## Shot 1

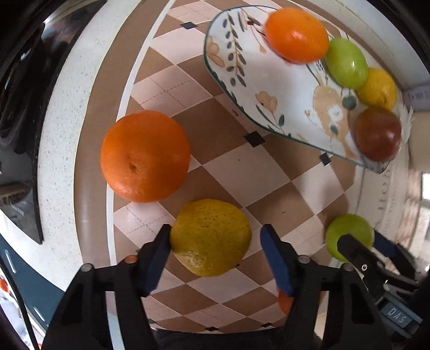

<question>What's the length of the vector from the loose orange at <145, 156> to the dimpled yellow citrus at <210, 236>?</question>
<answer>roughly 2.3 inches</answer>
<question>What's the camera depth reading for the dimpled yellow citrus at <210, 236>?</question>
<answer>3.6 inches, roughly.</answer>
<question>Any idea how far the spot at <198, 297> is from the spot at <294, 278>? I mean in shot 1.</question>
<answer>My estimate is 5.3 inches.</answer>
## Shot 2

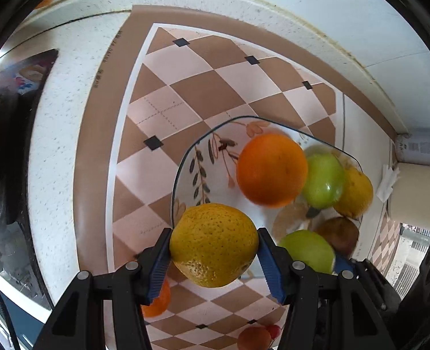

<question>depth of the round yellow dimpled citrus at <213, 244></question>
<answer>About 3.4 inches.</answer>
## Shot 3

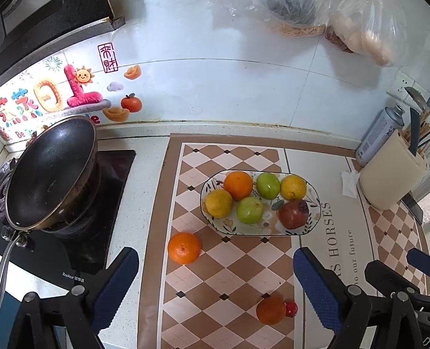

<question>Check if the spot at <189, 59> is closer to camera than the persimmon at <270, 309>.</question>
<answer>No.</answer>
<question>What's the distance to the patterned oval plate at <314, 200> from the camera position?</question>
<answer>Maybe 16.8 inches.</answer>
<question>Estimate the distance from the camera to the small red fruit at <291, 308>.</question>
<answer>Around 11.3 inches.</answer>
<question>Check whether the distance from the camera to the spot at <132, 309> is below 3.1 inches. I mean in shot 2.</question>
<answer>Yes.</answer>
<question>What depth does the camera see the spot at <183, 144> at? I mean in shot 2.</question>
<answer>Roughly 6.5 inches from the viewpoint.</answer>
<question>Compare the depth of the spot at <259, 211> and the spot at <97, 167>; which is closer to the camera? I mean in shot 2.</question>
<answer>The spot at <97, 167> sits closer.</answer>
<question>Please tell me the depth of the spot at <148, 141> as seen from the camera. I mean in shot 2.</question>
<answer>About 6.1 inches from the camera.</answer>
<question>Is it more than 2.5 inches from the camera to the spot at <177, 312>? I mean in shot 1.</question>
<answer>Yes.</answer>
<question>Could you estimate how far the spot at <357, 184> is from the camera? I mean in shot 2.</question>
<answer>5.9 inches.</answer>
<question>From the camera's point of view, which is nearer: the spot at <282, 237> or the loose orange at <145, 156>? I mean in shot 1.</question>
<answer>The loose orange at <145, 156> is nearer.</answer>
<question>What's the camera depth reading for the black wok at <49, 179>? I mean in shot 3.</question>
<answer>The black wok at <49, 179> sits about 15.5 inches away.</answer>
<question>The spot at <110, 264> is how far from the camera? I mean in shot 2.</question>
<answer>I'd say 6.1 inches.</answer>
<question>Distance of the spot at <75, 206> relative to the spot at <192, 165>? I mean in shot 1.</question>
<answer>Close to 5.3 inches.</answer>
